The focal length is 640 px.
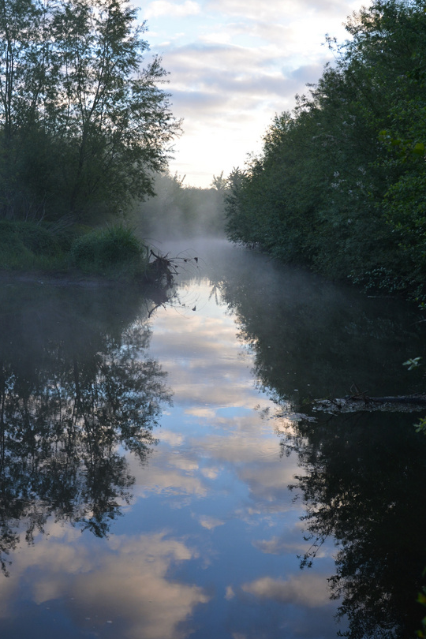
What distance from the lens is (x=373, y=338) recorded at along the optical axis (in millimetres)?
14709

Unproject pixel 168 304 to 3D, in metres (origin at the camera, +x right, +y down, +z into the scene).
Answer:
(-1.40, -0.47, 20.27)

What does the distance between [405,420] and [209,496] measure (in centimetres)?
348

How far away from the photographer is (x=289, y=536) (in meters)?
5.36

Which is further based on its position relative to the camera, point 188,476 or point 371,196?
point 371,196

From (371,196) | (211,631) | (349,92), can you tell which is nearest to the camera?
(211,631)

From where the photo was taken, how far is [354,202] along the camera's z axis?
2110 cm

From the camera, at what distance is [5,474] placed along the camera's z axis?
6.44 metres

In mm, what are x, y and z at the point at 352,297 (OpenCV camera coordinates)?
(5196, -814, 23780)

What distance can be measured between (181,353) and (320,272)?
75.4 feet

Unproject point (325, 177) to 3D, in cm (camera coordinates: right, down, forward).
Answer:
(439, -556, 2466)

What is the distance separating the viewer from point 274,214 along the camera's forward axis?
3850 cm

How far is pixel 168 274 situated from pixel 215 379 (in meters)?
16.4

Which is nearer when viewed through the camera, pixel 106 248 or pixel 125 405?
pixel 125 405

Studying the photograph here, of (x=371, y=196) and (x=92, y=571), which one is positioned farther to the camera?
(x=371, y=196)

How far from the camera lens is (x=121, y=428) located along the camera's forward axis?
7961 mm

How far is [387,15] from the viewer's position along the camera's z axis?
1681 centimetres

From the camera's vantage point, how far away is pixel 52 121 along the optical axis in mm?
28903

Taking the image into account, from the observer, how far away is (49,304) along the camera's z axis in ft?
60.8

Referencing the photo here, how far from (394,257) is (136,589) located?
17624 mm

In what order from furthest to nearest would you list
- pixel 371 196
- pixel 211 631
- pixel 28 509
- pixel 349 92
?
pixel 349 92 → pixel 371 196 → pixel 28 509 → pixel 211 631

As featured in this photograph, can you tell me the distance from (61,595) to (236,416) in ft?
15.0

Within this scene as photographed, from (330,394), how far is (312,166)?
18193mm
